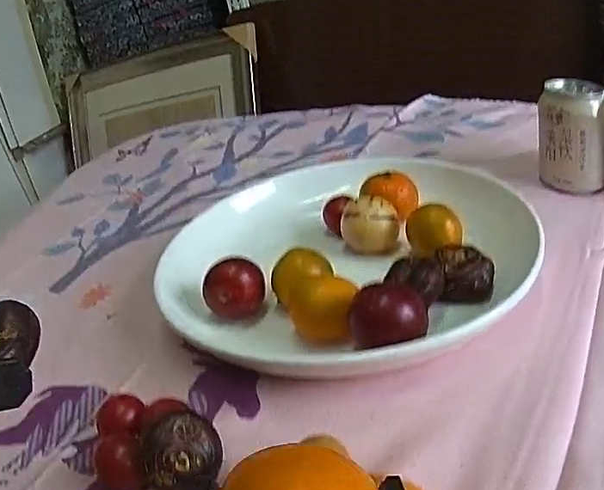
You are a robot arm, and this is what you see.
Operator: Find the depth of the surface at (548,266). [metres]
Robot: 0.332 metres
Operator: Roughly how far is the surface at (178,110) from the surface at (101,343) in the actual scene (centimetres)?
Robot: 115.0 centimetres
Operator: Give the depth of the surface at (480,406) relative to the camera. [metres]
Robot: 0.244 metres
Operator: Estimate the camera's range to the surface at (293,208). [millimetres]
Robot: 445 millimetres
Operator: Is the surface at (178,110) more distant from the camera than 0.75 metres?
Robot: yes
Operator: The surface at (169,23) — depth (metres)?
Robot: 1.458 metres
